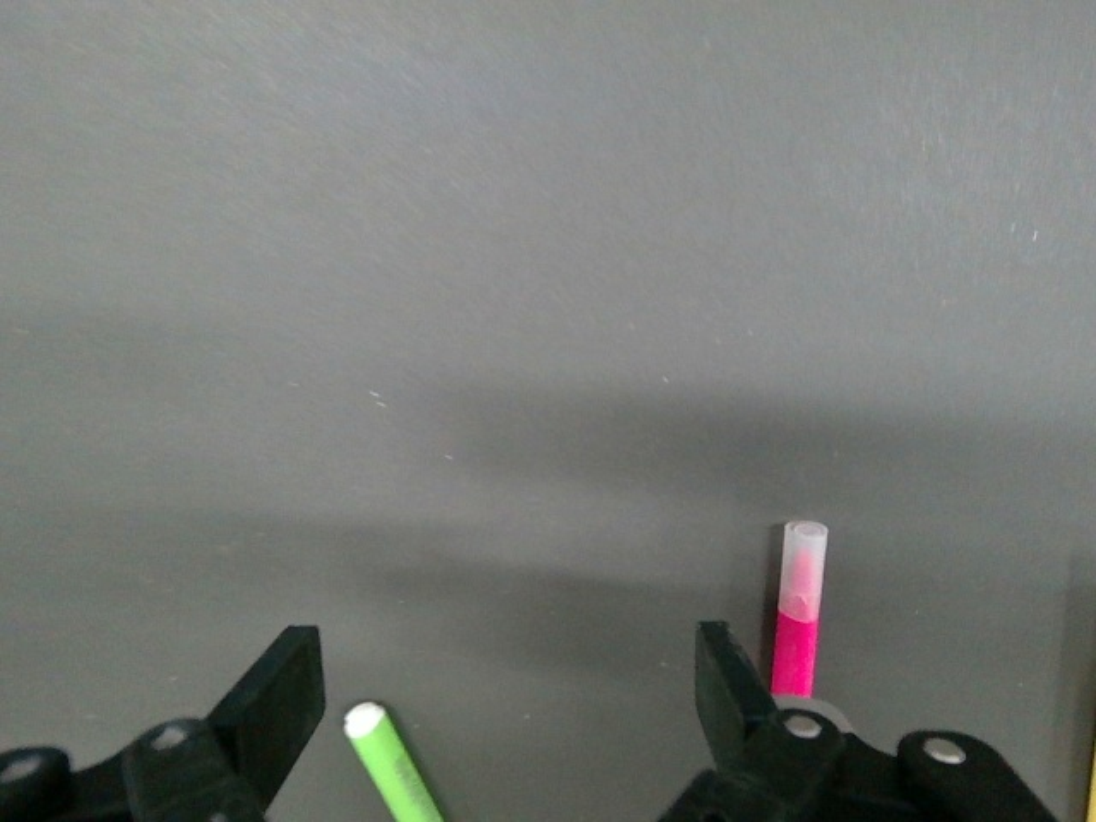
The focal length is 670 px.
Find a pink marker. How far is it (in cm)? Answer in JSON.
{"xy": [805, 538], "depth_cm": 24.5}
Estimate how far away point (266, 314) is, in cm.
22.2
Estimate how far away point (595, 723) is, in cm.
26.8
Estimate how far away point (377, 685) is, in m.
0.26
